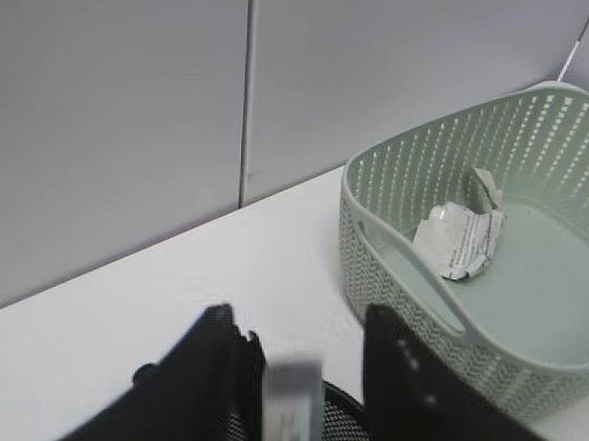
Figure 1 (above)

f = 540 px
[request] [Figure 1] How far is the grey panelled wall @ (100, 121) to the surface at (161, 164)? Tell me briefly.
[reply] About 4.8 cm apart.
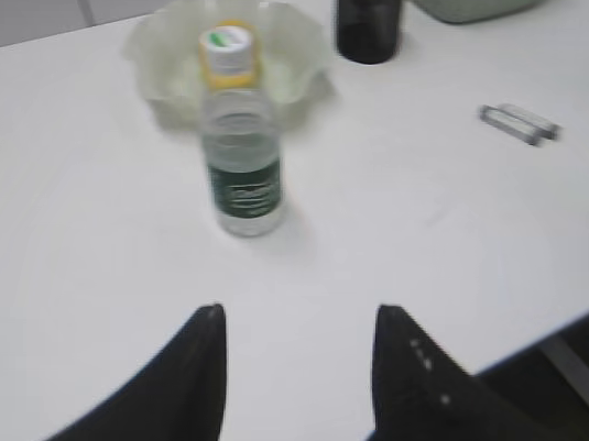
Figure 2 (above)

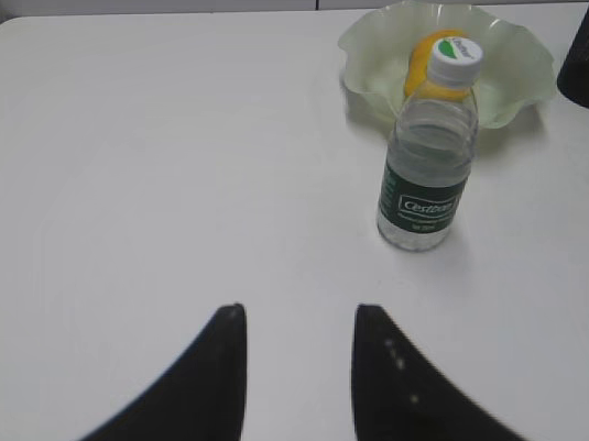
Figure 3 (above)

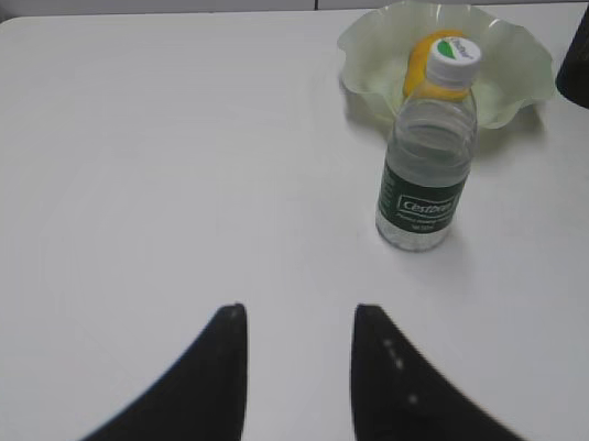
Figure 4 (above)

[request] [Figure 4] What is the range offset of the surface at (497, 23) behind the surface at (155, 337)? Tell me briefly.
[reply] Something like 19.3 cm.
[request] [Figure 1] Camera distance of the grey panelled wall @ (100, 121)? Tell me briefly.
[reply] Estimated at 26.9 cm.
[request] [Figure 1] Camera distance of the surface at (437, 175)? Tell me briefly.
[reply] The camera is 37.2 cm from the surface at (437, 175).
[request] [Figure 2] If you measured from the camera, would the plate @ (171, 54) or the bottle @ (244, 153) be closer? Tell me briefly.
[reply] The bottle sits closer.
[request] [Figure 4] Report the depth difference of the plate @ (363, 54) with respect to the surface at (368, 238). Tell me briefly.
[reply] The gap is 12.3 cm.
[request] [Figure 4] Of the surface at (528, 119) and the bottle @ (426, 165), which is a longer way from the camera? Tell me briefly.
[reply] The surface at (528, 119), it's more distant.
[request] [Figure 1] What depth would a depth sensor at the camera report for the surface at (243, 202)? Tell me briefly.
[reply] 38.2 cm, roughly.
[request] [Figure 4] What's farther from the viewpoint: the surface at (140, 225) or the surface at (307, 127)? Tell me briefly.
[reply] The surface at (307, 127) is further.
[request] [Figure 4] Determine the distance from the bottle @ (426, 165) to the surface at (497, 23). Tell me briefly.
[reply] 29.7 cm or so.
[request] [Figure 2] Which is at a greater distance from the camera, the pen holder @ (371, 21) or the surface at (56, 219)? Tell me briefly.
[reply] The pen holder @ (371, 21) sits farther back.
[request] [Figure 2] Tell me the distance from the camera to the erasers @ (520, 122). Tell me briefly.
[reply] 54.5 cm, roughly.
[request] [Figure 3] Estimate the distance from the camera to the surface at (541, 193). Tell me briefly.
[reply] 48.4 cm, roughly.
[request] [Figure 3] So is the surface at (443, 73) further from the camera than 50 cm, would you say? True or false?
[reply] False.
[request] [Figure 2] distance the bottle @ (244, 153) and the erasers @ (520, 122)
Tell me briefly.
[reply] That's roughly 31.4 cm.
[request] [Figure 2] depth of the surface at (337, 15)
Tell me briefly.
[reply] The surface at (337, 15) sits about 60.7 cm away.
